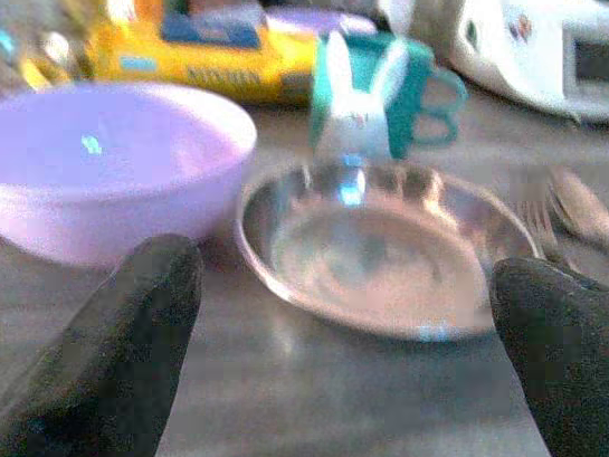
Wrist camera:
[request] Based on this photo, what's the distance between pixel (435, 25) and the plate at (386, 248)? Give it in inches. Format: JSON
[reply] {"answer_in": 21.9}
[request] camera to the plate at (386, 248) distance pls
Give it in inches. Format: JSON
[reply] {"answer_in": 10.2}
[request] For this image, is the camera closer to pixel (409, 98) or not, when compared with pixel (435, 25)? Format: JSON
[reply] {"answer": true}
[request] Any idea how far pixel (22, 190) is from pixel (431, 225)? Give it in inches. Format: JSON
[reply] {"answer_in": 8.5}
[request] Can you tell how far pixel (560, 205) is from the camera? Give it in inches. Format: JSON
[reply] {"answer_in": 12.5}
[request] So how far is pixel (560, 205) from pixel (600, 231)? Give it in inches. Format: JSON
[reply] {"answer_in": 1.4}
